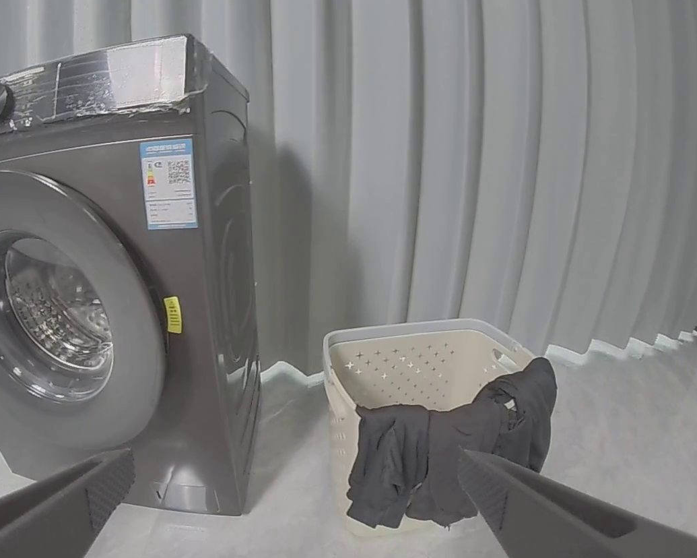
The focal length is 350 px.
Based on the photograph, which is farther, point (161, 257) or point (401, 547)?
point (401, 547)

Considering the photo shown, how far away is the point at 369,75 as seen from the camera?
880mm

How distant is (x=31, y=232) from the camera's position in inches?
13.72

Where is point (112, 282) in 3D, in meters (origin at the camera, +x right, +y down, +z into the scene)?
(-0.294, 0.004, 0.376)

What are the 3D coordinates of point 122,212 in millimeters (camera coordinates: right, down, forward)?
(-283, -86, 380)

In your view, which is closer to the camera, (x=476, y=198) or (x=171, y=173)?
(x=171, y=173)

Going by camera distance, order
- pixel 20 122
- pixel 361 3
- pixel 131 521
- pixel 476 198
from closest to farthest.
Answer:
pixel 20 122, pixel 131 521, pixel 361 3, pixel 476 198

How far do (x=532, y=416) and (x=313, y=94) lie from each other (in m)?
0.833

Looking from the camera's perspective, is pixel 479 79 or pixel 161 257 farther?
pixel 479 79

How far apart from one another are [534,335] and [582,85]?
0.828m

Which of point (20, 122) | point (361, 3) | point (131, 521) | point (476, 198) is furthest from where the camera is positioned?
point (476, 198)

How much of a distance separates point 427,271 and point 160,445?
0.856m

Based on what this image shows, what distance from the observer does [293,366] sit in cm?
112.3

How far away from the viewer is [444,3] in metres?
0.816

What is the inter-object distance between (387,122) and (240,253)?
1.794 feet

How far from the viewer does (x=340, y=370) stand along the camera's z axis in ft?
2.337

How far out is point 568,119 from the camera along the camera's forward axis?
959 mm

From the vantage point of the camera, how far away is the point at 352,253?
106.4 centimetres

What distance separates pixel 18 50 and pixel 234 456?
4.332ft

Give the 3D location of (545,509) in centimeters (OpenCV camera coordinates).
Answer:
(4.9, 5.5, 7.1)

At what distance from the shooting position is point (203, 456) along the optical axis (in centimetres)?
52.7

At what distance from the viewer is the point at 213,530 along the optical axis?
57.3cm

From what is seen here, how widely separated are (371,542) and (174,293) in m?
0.598
